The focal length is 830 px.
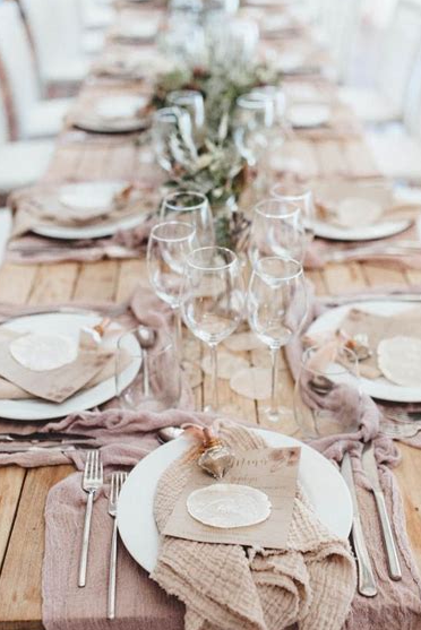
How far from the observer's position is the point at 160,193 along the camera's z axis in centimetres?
196

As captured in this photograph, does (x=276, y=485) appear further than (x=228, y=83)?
No

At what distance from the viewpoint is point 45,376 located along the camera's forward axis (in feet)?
4.40

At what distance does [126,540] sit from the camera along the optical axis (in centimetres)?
101

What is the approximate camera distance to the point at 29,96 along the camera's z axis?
151 inches

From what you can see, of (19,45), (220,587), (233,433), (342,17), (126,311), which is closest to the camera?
(220,587)

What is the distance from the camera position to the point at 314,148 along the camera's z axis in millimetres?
2385

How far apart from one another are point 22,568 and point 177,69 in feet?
5.68

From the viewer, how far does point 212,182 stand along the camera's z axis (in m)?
1.66

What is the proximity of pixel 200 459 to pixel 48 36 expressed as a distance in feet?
12.2

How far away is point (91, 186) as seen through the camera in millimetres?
2085

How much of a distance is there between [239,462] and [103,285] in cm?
69

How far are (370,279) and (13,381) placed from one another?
75 centimetres

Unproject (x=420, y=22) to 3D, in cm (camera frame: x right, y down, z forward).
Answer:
(84, -117, 334)

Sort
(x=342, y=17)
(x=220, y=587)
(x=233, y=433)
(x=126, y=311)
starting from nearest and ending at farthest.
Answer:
(x=220, y=587), (x=233, y=433), (x=126, y=311), (x=342, y=17)

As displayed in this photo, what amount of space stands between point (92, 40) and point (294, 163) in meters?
3.02

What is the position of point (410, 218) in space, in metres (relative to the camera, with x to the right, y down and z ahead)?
(0.45, -0.21, 1.85)

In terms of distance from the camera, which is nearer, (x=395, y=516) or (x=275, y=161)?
(x=395, y=516)

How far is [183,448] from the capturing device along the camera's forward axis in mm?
1147

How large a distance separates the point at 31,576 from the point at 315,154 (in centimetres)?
162

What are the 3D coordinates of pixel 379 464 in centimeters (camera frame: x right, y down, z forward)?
(24, 21, 116)

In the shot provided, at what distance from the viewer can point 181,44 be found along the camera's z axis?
2870 millimetres

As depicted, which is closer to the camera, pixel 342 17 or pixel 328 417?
pixel 328 417
